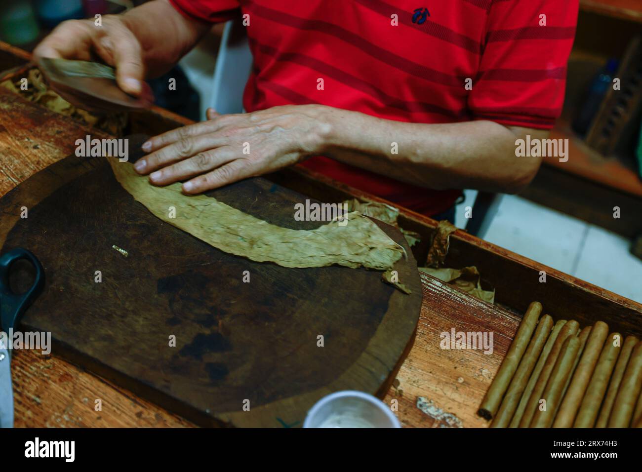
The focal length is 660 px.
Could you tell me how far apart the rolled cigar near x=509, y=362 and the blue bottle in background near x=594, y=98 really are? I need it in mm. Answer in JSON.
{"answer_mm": 851}
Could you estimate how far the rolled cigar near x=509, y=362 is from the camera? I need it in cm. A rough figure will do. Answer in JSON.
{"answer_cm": 59}
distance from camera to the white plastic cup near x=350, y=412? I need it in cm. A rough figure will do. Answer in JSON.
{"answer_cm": 51}
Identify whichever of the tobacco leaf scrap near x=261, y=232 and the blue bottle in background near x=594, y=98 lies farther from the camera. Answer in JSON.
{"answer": "blue bottle in background"}
